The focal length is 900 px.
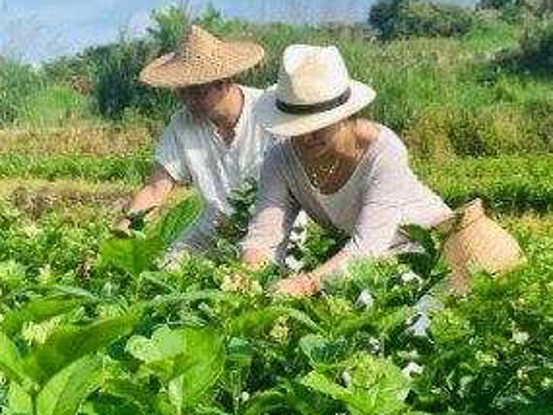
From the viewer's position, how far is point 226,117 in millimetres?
4657

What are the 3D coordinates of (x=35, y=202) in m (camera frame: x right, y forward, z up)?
(-2.69, 9.99, 0.05)

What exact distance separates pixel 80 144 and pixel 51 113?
3.03 m

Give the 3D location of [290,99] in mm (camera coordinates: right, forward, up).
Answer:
(50, 3304, 396)

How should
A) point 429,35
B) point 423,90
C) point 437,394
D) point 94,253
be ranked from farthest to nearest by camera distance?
point 429,35
point 423,90
point 94,253
point 437,394

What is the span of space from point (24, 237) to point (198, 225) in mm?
1537

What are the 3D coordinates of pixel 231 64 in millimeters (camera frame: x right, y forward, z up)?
(-230, 4624, 738)

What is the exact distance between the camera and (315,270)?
2752 mm

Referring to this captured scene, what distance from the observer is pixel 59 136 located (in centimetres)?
1465

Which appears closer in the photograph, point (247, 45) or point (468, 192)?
point (247, 45)

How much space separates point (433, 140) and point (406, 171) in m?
9.43

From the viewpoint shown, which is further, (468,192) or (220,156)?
(468,192)

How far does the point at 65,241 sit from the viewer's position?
9.27 ft

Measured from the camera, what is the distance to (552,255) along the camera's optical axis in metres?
3.02

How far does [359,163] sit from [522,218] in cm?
610

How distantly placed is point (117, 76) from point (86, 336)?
16060 mm

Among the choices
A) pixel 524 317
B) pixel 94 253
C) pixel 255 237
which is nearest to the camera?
pixel 524 317

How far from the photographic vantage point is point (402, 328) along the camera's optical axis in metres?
1.56

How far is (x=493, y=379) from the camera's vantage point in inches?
61.2

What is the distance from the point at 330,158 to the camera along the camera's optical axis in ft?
11.3

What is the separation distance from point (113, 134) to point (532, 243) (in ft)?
38.0

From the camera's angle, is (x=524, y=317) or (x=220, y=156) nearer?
(x=524, y=317)

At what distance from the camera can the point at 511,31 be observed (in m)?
26.0
